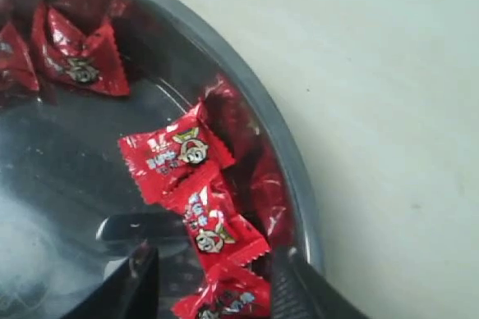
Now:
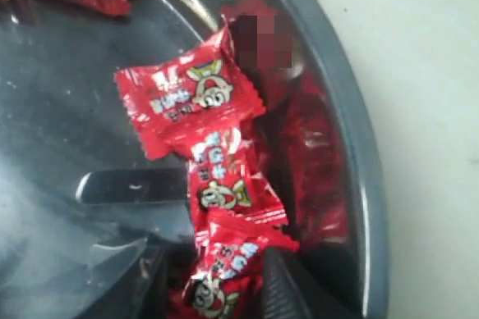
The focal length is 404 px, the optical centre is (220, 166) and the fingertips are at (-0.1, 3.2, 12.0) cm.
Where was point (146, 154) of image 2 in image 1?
[145, 200]
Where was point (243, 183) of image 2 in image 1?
[221, 224]
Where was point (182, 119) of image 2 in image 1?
[171, 172]
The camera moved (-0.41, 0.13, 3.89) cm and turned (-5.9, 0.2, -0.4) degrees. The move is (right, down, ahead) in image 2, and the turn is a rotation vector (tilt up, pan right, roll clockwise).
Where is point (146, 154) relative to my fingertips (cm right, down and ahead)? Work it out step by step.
Match in image 1: (145, 200)
Lens distortion: small
Corrected for the turn = (145, 200) rotated by (5.9, -0.2, 0.4) degrees = (144, 158)
Shift in y = 158 - 154 = 4 px, too small to triangulate
Estimated depth: about 12.0 cm
Right of the camera = (x - centre x) * depth / focal length = (146 - 220) * 12.0 / 404 = -2.2 cm
Down from the camera = (y - centre y) * depth / focal length = (154 - 166) * 12.0 / 404 = -0.4 cm
Offset = (right, down, depth) - fingertips = (-2.2, -0.4, 12.0) - (-0.1, 3.2, 12.0) = (-2.1, -3.6, 0.0) cm
If I closed now, would that point be between the fingertips? no
